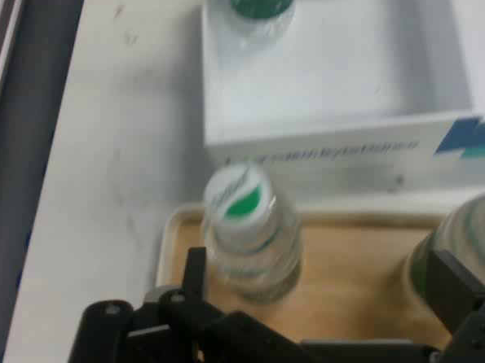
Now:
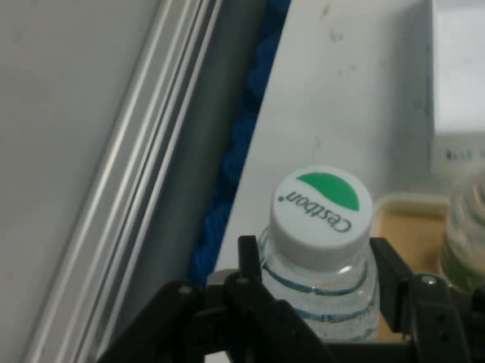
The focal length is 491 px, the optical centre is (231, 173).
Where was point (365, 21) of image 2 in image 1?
[159, 22]
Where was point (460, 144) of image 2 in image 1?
[235, 151]
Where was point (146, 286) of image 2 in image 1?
out of view
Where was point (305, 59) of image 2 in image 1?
[100, 61]
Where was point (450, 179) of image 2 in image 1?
hidden
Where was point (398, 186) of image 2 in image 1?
[192, 192]
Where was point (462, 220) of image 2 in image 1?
[207, 241]
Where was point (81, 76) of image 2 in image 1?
out of view
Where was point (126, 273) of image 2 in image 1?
out of view
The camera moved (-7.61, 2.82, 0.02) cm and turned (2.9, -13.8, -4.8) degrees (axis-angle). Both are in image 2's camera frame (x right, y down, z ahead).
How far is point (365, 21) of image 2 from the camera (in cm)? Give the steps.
In image 1: (159, 22)
Lens distortion: small
With the camera's turn undone = (159, 22) rotated by (-2.9, 13.8, 4.8) degrees = (290, 49)
Shift in x = 290 - 365 = -75 px
Pixels from centre = 290 - 231 = 59 px
Depth = (focal length · move right - pixels from centre · move ahead) / shift = (491 · (-7.61) - 59 · 0.02) / (-75) = (-3736.51 - 1.18) / (-75) = -3737.69 / (-75) = 49.8 cm
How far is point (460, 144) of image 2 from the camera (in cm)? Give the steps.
In image 1: (235, 151)
Lens distortion: small
With the camera's turn undone = (235, 151) rotated by (-2.9, 13.8, 4.8) degrees = (357, 181)
Shift in x = 357 - 460 = -103 px
Pixels from centre = 357 - 231 = 126 px
Depth = (focal length · move right - pixels from centre · move ahead) / shift = (491 · (-7.61) - 126 · 0.02) / (-103) = (-3736.51 - 2.52) / (-103) = -3739.03 / (-103) = 36.3 cm
